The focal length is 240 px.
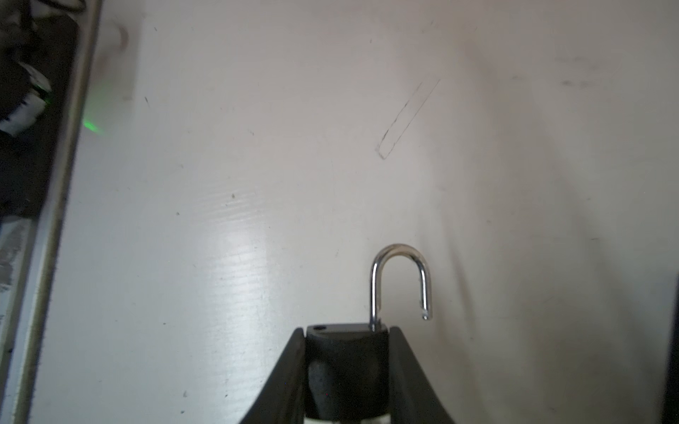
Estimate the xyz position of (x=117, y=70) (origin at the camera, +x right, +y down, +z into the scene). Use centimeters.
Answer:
(-22.4, -12.3, 23.0)

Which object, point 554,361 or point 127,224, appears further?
point 127,224

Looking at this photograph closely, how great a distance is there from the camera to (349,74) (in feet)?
0.716

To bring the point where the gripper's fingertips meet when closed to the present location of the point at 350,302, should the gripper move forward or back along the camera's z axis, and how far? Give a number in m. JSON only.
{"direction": "forward", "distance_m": 0.068}

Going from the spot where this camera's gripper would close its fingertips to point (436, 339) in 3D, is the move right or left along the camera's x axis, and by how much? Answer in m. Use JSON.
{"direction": "right", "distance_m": 0.058}

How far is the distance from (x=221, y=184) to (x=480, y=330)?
212 mm

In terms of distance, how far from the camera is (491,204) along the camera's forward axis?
0.178m

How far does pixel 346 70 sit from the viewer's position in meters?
0.220

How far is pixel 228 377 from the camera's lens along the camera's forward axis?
0.501 ft

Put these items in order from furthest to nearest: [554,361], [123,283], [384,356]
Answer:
[123,283] → [554,361] → [384,356]

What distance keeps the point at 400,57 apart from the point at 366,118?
70mm

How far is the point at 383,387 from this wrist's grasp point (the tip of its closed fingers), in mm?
19

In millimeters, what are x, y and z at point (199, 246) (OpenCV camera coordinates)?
(-112, 28, 178)

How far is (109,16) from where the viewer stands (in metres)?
0.252

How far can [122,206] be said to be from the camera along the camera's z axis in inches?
7.46

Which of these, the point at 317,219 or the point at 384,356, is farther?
the point at 317,219

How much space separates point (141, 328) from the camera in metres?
0.163

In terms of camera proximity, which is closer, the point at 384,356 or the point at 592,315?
the point at 384,356

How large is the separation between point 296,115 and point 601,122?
0.253m

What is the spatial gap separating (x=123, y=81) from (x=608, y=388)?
0.437 meters

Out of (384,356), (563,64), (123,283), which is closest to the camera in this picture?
(384,356)

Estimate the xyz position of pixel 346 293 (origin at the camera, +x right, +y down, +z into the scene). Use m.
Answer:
(-0.001, 0.057, 0.165)

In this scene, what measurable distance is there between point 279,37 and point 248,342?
0.254 m

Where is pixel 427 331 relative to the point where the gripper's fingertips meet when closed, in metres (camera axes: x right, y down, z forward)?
(0.052, 0.027, 0.061)

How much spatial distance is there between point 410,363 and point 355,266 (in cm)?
9.6

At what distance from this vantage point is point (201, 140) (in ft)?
0.670

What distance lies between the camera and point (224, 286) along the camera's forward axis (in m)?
0.169
